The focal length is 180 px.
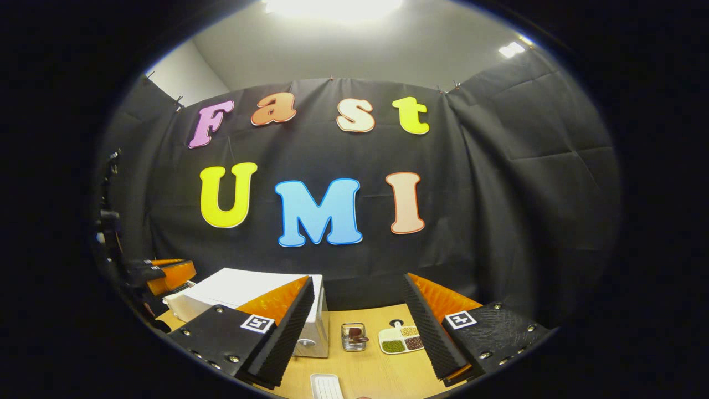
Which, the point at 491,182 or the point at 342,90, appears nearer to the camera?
the point at 491,182

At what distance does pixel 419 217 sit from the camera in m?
0.77

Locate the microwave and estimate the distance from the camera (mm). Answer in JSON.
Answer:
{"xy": [243, 288], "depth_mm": 397}

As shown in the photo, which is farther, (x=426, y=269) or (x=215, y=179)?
(x=426, y=269)

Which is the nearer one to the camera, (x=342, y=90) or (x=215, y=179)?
(x=215, y=179)

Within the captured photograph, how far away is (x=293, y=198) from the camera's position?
0.69 metres

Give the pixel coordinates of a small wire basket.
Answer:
(353, 336)

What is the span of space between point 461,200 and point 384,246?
0.44 meters

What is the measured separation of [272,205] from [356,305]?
0.61 meters

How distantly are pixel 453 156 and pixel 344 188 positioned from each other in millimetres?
574

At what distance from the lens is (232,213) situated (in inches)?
23.93

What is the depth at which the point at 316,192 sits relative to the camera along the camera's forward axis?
27.75 inches

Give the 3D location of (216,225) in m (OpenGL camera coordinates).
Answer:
(-0.607, -0.112, -0.591)

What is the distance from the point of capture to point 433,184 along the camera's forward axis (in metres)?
0.78

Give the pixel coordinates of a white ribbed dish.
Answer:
(325,385)

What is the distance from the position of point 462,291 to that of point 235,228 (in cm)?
111.2

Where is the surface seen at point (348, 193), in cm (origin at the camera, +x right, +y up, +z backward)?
(-3.0, 4.4, -72.9)

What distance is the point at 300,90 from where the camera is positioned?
71.1 centimetres

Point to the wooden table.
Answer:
(376, 371)

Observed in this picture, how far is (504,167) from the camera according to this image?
0.52 metres

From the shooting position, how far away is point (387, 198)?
2.465 feet
